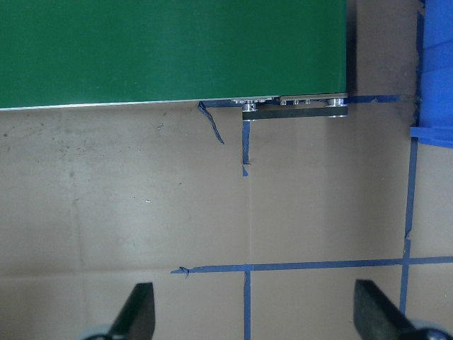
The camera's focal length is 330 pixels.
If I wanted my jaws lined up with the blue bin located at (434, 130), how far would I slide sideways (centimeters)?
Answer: 24.4 cm to the right
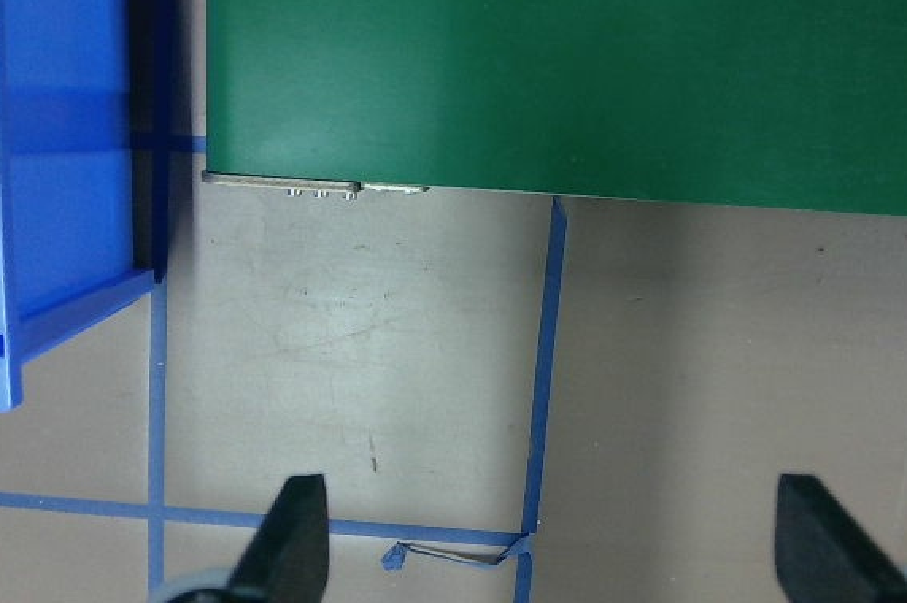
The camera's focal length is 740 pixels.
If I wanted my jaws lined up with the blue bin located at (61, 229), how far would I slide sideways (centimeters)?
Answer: 23.2 cm to the left
